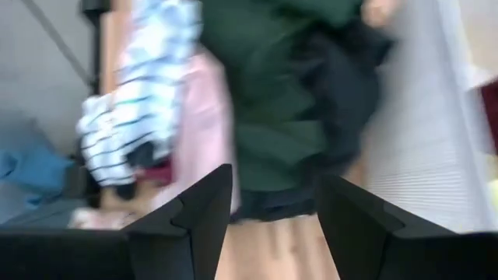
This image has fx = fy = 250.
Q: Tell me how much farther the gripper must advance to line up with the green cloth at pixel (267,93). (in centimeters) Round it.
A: Roughly 14 cm
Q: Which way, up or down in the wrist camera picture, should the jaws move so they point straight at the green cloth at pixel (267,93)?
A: Up
